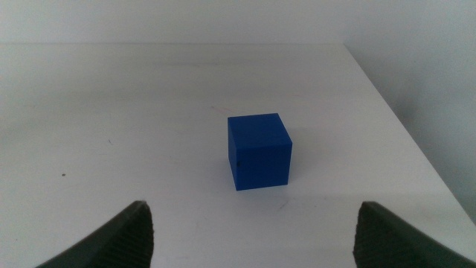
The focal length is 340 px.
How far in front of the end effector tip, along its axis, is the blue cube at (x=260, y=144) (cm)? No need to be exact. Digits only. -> 17
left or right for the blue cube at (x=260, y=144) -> right
